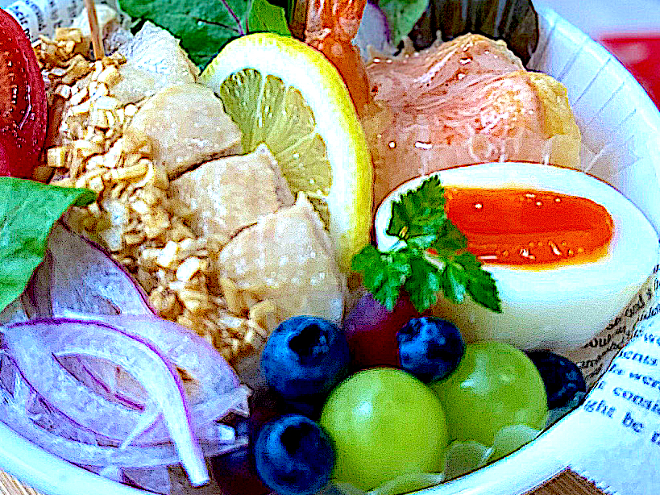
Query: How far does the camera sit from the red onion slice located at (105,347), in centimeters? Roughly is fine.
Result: 34
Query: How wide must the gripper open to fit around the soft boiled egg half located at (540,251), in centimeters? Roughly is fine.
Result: 3
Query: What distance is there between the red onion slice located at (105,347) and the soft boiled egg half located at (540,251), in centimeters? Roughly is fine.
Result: 9
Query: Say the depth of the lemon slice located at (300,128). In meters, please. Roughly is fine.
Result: 0.36
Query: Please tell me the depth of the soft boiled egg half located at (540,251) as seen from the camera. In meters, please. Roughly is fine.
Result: 0.35
